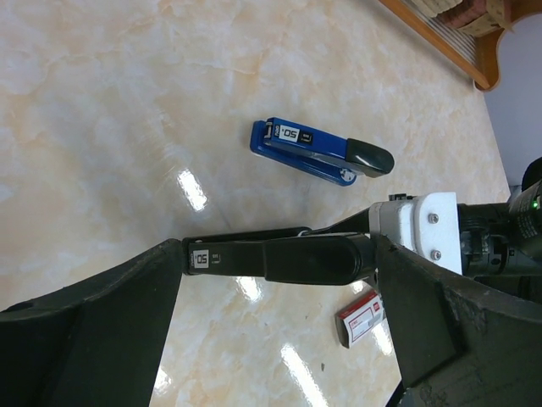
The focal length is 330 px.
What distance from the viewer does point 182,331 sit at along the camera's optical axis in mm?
280

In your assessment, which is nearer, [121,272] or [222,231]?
[121,272]

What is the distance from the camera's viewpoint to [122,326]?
0.307 ft

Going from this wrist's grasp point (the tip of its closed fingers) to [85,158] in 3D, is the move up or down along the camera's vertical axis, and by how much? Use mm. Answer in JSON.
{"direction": "up", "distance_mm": 52}

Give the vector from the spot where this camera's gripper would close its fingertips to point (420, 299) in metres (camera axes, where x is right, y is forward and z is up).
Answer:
(0.043, -0.049, -0.010)

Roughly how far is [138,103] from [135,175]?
5.8 centimetres

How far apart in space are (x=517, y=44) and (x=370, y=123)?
1.474 ft

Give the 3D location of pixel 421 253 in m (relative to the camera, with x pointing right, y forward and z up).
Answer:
(0.078, 0.176, -0.027)

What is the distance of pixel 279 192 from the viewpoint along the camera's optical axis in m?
0.348

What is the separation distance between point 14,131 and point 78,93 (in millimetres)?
49

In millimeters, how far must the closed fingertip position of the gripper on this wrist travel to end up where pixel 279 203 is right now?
199

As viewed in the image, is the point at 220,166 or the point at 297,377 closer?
the point at 220,166

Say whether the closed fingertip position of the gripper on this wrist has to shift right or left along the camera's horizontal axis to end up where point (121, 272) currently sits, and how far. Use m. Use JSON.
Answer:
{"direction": "left", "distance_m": 0.049}

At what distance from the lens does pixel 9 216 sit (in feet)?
0.702

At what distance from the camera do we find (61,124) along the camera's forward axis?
0.234 metres

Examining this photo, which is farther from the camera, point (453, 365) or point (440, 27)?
point (440, 27)

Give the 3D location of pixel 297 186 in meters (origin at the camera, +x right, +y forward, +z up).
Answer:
(0.024, 0.364, 0.019)

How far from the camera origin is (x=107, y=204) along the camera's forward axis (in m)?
0.249

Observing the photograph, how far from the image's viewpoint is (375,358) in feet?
1.415

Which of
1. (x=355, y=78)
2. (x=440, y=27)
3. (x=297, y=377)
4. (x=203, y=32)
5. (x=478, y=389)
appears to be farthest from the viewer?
(x=440, y=27)

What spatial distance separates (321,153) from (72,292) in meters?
0.267

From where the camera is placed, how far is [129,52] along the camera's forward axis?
0.865ft

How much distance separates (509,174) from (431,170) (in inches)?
15.47

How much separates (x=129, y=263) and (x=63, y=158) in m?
0.167

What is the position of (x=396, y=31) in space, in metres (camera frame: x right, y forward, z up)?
(0.183, 0.495, 0.260)

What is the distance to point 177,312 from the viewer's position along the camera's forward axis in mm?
278

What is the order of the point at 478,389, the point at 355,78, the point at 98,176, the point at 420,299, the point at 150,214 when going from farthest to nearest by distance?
the point at 355,78
the point at 150,214
the point at 98,176
the point at 420,299
the point at 478,389
